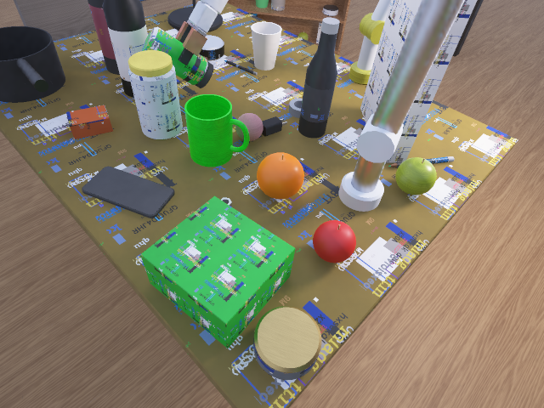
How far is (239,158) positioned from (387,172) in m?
0.30

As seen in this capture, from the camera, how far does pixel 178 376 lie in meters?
1.05

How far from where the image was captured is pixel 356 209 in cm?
64.7

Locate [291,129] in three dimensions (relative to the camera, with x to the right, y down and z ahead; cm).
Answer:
(4.4, -16.3, 80.4)

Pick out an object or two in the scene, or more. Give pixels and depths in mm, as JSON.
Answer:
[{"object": "cup", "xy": [265, 44], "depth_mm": 914}, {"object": "can", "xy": [212, 48], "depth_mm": 966}, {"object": "phone", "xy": [129, 191], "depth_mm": 637}, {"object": "jar", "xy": [174, 48], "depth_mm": 738}]

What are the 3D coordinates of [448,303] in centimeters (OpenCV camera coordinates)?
(61.1, 34.3, 126.8)

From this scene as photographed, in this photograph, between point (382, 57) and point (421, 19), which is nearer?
point (421, 19)

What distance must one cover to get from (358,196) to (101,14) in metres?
0.68

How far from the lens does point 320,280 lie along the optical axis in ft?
1.81

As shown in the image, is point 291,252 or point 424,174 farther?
point 424,174

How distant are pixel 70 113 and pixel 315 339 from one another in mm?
641

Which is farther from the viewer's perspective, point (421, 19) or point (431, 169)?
point (431, 169)

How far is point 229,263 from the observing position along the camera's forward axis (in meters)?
0.47

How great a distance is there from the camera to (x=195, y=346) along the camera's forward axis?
18.66 inches

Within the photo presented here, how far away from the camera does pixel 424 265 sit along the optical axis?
1.37 meters

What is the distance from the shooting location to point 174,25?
1093mm

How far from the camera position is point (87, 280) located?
123.4 cm

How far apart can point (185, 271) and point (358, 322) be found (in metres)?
0.25
